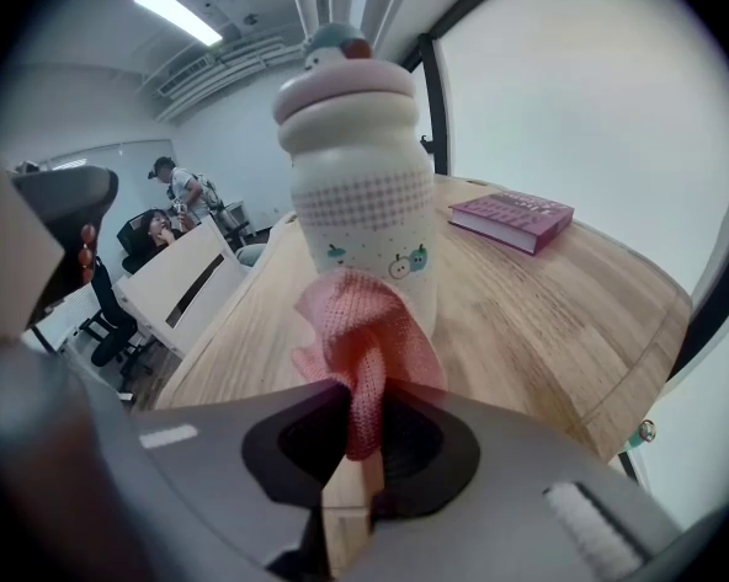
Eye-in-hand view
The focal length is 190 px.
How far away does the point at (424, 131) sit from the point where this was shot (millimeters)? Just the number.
1367
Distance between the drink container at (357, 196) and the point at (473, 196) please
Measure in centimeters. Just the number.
52.1
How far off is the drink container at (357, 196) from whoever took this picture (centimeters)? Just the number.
6.4
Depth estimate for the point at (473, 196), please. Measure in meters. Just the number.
0.428
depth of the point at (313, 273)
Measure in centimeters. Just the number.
26.4
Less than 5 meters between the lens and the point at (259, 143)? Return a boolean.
True
